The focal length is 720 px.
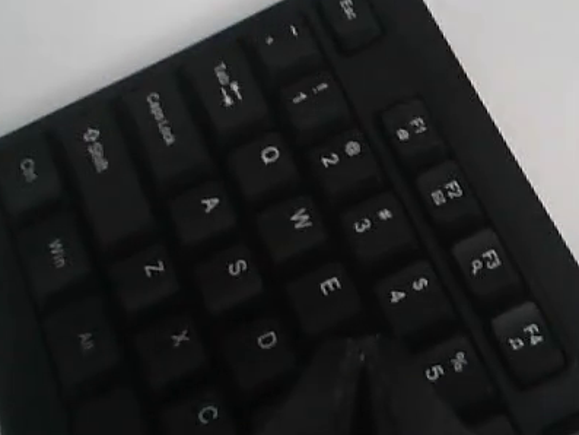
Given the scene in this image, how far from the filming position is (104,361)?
177mm

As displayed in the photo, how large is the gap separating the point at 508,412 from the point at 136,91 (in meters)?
0.125

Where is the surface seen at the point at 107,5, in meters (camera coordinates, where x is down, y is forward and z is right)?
(-0.065, 0.230, -0.056)

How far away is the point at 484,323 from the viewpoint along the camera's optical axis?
0.532 feet

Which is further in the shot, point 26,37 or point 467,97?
point 26,37

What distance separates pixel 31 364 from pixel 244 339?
5.5 centimetres

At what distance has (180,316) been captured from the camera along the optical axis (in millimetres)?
177

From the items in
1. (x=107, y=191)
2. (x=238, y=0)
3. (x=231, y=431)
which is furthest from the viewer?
(x=238, y=0)

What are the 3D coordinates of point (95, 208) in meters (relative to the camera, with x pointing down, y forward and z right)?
(-0.002, 0.190, -0.049)

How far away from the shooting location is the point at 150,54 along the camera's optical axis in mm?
221

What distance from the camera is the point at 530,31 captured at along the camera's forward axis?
0.202 meters

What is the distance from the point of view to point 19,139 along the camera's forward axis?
20.4 centimetres

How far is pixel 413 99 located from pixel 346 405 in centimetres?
10.8

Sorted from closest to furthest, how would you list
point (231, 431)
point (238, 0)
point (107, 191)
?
point (231, 431) < point (107, 191) < point (238, 0)

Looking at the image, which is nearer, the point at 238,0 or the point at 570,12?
the point at 570,12

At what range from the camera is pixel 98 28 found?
0.228 meters

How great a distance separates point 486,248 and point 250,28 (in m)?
0.088

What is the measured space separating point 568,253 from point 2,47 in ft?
0.584

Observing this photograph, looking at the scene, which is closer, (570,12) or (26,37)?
(570,12)

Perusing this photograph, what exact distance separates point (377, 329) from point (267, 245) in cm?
3.4

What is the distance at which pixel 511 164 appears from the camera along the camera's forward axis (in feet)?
0.569

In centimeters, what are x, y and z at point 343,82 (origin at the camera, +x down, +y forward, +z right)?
(-3.5, 18.8, 1.4)

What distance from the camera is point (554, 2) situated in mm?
204
